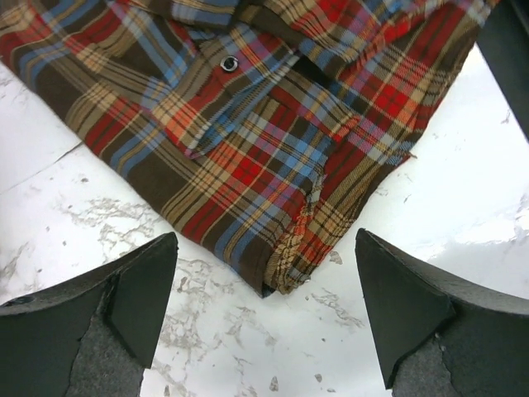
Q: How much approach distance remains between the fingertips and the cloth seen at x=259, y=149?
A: roughly 9.5 centimetres
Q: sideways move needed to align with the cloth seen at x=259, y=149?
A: left 0.5 centimetres
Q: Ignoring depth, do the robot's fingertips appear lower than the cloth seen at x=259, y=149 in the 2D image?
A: yes
